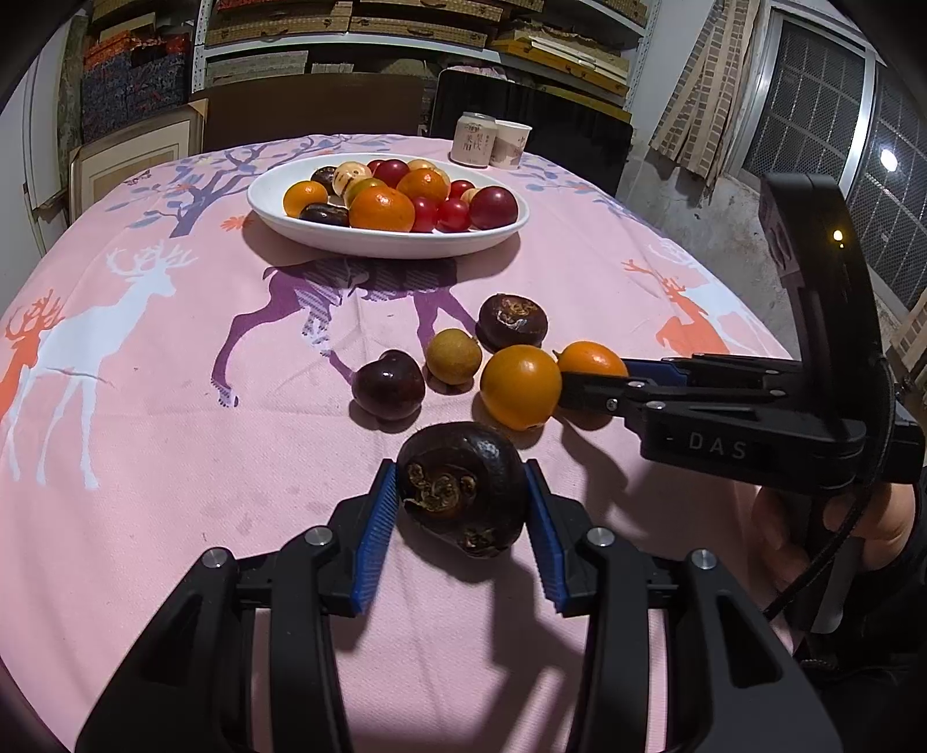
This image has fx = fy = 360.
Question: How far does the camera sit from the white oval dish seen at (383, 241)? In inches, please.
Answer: Depth: 7.9in.

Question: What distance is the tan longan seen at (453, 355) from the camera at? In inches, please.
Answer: Around 6.6in.

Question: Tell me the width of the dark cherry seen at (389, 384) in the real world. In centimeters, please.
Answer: Something like 3.1cm.

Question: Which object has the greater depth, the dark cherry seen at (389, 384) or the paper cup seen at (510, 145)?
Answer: The paper cup is farther.

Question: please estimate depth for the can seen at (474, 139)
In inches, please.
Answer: Depth: 18.3in.

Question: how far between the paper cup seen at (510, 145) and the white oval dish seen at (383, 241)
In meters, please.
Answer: The distance is about 0.448m.

